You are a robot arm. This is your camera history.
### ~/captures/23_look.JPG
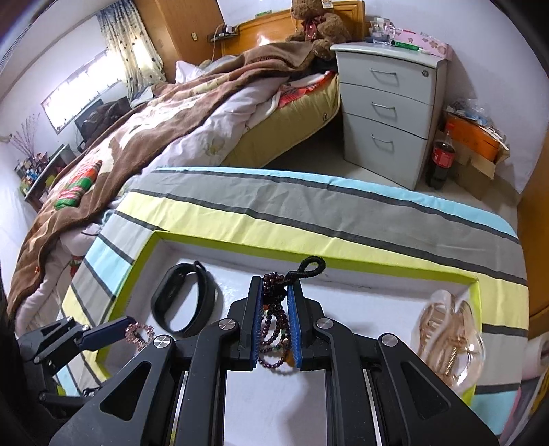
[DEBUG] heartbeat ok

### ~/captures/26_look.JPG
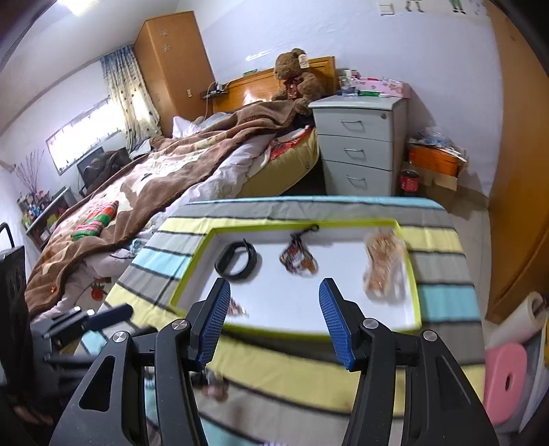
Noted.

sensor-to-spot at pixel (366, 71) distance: 36in.
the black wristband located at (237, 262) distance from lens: 12in.
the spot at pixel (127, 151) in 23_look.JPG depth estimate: 22in.
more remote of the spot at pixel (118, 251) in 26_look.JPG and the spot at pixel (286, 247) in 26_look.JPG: The spot at pixel (118, 251) in 26_look.JPG.
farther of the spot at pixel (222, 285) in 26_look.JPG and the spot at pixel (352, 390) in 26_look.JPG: The spot at pixel (352, 390) in 26_look.JPG.
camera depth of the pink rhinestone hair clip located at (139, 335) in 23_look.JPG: 5in.
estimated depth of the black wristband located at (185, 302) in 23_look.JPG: 7in.
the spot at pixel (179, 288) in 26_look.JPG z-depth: 10in.
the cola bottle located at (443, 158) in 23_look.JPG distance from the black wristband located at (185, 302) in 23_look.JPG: 37in.
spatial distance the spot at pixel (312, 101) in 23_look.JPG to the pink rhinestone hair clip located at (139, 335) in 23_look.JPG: 33in.
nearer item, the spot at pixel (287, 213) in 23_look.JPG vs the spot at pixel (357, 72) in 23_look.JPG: The spot at pixel (287, 213) in 23_look.JPG.
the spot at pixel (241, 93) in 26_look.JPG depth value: 64in.
